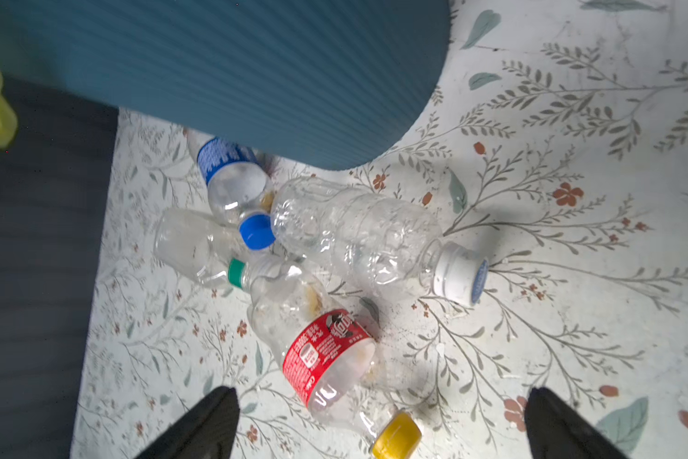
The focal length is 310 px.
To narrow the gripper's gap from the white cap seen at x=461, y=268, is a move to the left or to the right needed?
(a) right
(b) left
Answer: a
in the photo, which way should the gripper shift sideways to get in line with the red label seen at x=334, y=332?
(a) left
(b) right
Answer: a
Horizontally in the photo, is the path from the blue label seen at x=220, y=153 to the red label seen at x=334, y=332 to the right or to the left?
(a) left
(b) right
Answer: b
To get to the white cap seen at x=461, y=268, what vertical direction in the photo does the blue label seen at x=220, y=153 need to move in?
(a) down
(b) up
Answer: a
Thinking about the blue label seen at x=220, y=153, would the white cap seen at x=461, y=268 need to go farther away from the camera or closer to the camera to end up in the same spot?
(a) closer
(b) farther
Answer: b
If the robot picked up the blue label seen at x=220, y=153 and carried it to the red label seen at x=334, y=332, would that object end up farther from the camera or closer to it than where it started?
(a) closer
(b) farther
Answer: a
